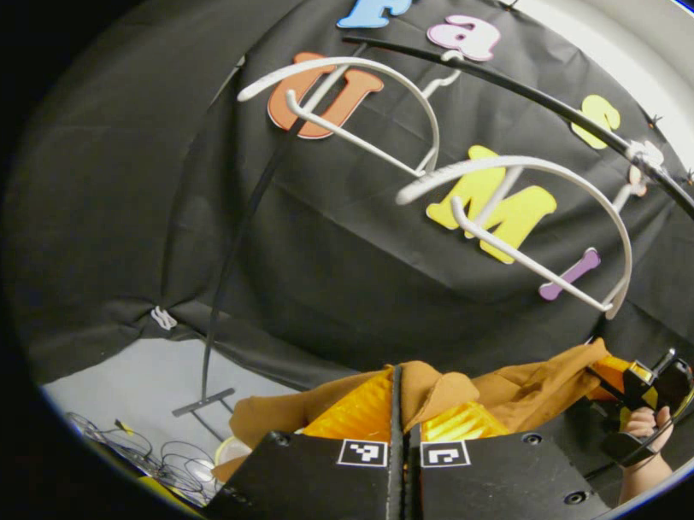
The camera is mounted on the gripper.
Point (460, 434) and point (637, 305): distance? Answer in centimeters. Roughly is fine.
96 centimeters
Work out how far point (460, 434) is from the camera's viewpoint. Answer in centimeters. Roughly is fine.
7 centimeters
From where this photo was taken, how far away is point (637, 305)? Answer in centimeters. Roughly is fine.
47 centimeters
If you measured straight from point (286, 201) to point (426, 186) with a ruler, what would you get? Answer in centimeters. Roughly is fine.
69 centimeters
